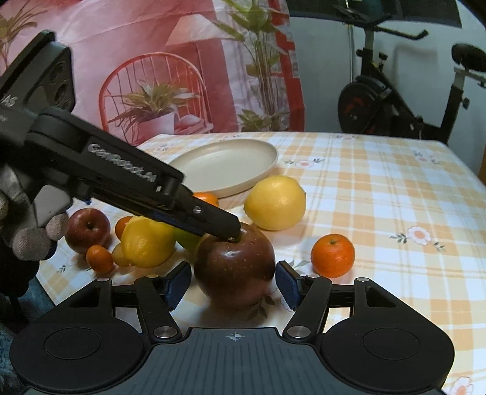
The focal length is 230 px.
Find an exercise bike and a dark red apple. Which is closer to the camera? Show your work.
Exercise bike: at (395, 100), depth: about 86.0 cm
Dark red apple: at (234, 267), depth: about 12.6 cm
Comparison: 12.6 < 86.0
Answer: dark red apple
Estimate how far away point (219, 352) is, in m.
0.05
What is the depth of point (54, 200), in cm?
11.0
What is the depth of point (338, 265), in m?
0.16
